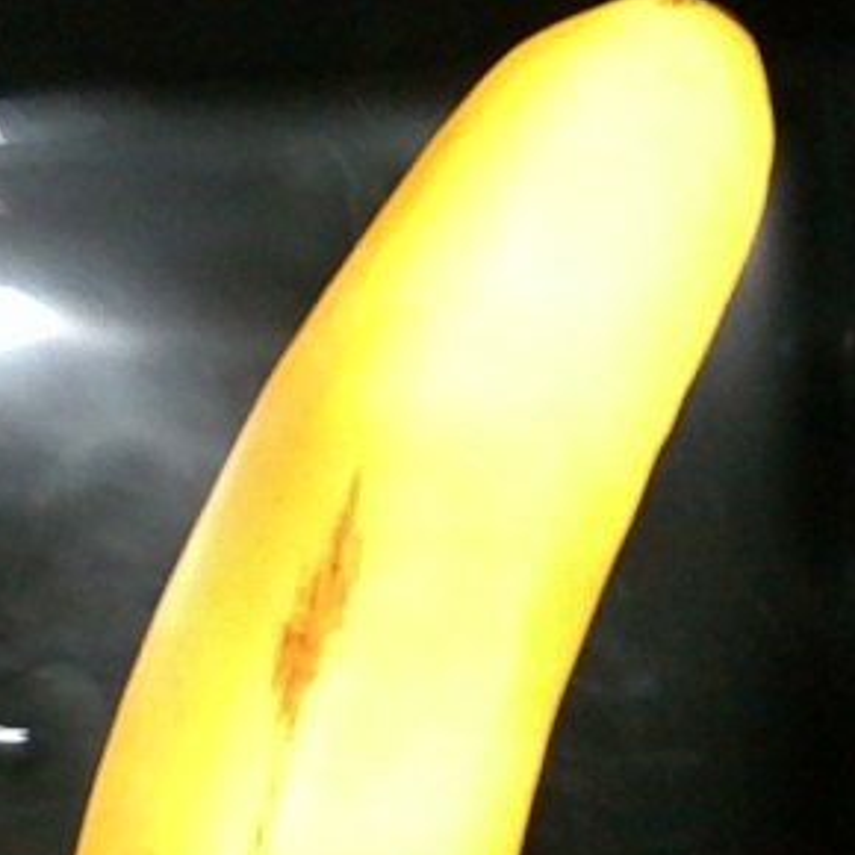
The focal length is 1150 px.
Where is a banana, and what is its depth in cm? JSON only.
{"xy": [402, 650], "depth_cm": 10.3}
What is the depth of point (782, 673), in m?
0.190
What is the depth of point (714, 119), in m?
0.122
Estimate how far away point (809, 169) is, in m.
0.182
